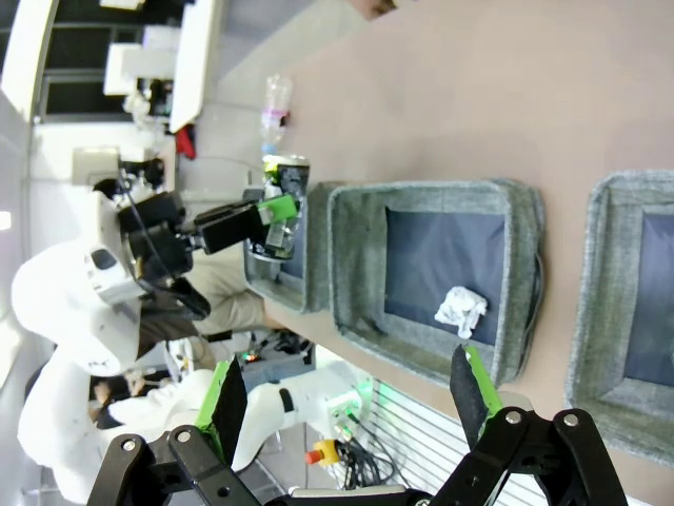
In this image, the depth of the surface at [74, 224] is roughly 488.6 cm.
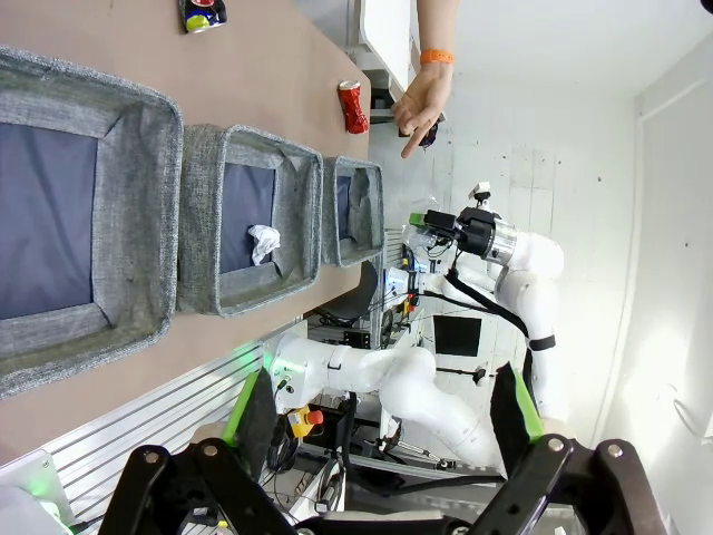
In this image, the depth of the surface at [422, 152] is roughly 371.0 cm.
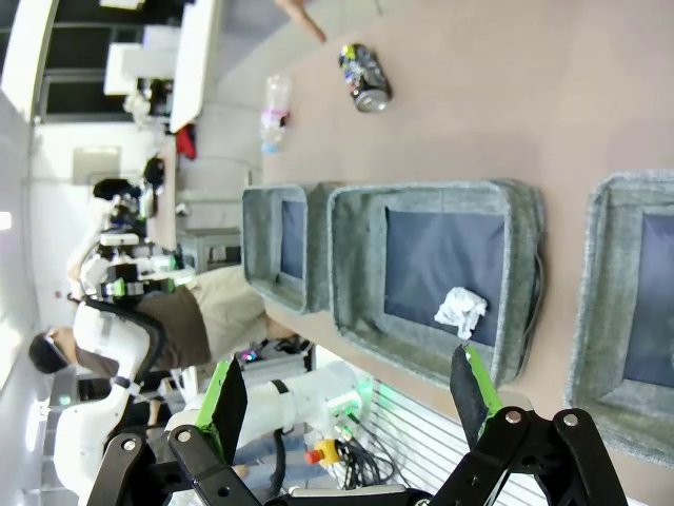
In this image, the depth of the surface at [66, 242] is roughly 482.7 cm.
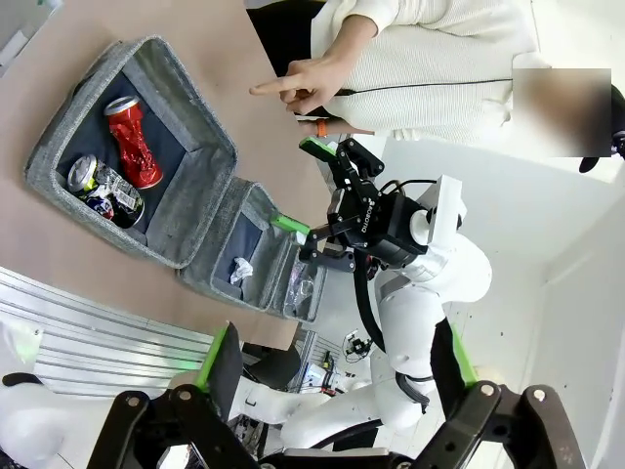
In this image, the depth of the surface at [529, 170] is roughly 219.9 cm.
